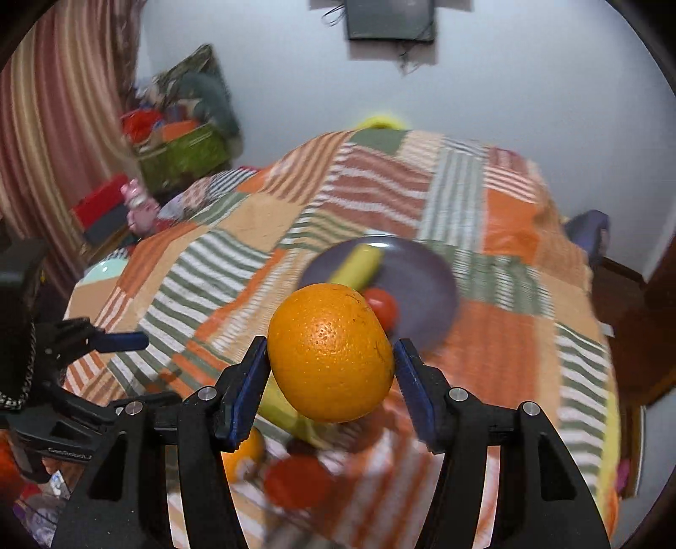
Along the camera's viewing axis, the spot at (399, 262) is 33.2 cm out.
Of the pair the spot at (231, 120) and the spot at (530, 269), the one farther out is the spot at (231, 120).
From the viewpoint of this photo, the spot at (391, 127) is 110.6 cm away.
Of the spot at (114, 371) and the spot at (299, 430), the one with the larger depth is the spot at (114, 371).
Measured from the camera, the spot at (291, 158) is 51.7 cm away.
